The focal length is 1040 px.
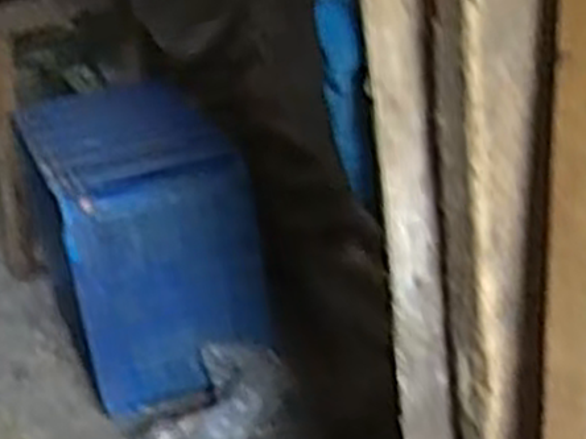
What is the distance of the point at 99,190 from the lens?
159.8 centimetres

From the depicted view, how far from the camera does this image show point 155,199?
1.639 metres

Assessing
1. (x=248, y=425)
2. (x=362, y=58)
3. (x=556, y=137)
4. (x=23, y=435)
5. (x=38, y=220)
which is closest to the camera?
(x=556, y=137)

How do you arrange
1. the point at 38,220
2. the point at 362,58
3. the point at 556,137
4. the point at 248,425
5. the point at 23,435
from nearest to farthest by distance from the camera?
the point at 556,137 → the point at 362,58 → the point at 248,425 → the point at 23,435 → the point at 38,220

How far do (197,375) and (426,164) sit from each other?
3.266 ft

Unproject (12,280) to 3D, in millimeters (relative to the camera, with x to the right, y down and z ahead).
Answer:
(-640, 138, 2360)

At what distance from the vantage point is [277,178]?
6.412 feet

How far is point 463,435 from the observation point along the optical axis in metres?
0.845

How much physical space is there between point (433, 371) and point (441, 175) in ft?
0.557

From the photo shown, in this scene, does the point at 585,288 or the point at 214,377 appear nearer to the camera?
the point at 585,288

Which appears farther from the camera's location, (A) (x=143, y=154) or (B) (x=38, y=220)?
(B) (x=38, y=220)

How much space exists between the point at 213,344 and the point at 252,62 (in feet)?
1.713

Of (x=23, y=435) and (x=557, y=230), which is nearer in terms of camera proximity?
(x=557, y=230)

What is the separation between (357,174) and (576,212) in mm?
199

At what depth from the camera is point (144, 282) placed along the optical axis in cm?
164.8

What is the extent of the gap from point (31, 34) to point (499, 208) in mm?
1717

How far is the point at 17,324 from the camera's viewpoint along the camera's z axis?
2156mm

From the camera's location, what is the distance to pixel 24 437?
176.7 centimetres

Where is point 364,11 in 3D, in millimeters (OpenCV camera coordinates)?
(50, -147, 745)

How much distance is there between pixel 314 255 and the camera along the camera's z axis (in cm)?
195.9

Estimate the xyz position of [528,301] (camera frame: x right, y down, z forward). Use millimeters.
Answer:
(170, 59, 760)

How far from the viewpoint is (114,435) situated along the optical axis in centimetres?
171.7

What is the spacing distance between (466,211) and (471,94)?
0.286ft
